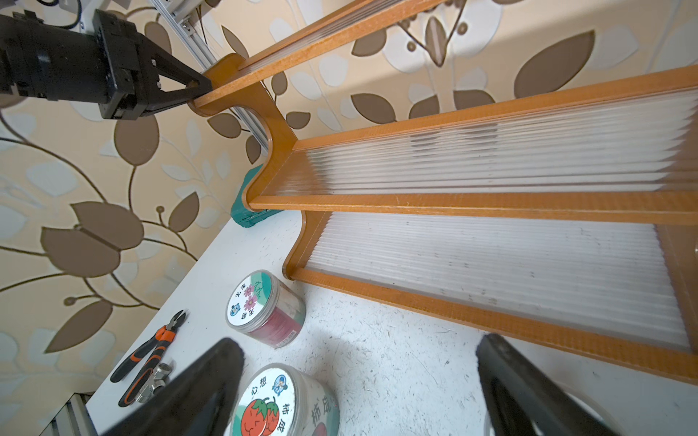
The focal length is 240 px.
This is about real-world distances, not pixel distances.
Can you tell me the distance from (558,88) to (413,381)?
46.2cm

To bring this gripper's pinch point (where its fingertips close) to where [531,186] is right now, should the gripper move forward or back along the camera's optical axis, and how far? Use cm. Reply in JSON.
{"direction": "forward", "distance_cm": 10.2}

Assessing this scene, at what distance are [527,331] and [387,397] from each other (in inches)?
6.61

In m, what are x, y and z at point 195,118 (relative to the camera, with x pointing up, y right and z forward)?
(0.243, -0.439, 0.672)

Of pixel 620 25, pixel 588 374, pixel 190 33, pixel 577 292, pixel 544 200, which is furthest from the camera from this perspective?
pixel 190 33

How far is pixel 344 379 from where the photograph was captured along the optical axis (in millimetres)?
314

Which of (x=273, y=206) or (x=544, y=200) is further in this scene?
(x=273, y=206)

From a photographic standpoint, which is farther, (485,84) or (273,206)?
(485,84)

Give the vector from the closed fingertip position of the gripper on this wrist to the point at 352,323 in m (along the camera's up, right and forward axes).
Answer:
(-0.099, -0.003, 0.260)

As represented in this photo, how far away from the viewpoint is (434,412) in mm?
256

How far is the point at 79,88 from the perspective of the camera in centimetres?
22.4

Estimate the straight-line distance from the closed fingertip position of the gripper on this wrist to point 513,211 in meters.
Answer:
0.158

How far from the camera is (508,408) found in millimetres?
79

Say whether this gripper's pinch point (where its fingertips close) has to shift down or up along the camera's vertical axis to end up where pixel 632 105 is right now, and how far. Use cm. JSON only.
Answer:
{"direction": "up", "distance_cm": 13.3}

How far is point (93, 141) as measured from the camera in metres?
0.516

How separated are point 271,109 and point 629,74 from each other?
525 mm

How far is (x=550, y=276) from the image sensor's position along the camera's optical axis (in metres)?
0.286

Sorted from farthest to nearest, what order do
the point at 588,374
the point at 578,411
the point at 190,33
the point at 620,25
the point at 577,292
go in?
the point at 190,33 > the point at 620,25 > the point at 577,292 > the point at 588,374 > the point at 578,411

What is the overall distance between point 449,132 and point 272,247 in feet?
1.403

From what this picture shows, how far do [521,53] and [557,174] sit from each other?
28.8 cm

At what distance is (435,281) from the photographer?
1.117 feet

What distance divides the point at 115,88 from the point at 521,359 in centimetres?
35.9

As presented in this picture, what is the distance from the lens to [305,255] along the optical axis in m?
0.477

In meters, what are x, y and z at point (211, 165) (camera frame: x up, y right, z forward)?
(0.132, -0.419, 0.715)

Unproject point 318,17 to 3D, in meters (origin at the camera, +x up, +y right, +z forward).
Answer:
(0.359, -0.071, 0.480)

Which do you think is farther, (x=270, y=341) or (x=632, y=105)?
(x=270, y=341)

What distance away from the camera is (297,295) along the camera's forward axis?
432 millimetres
